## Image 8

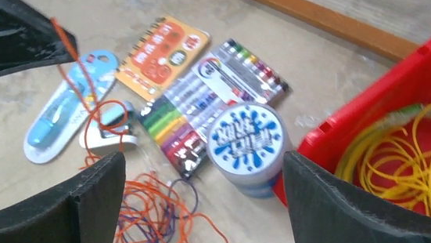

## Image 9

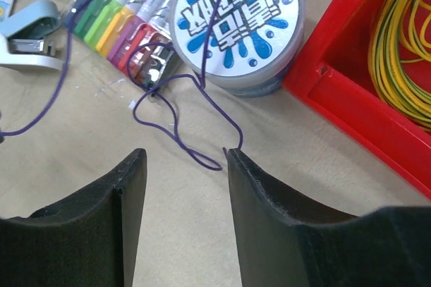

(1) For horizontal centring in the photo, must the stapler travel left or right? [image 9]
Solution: right
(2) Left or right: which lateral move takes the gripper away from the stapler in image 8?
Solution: right
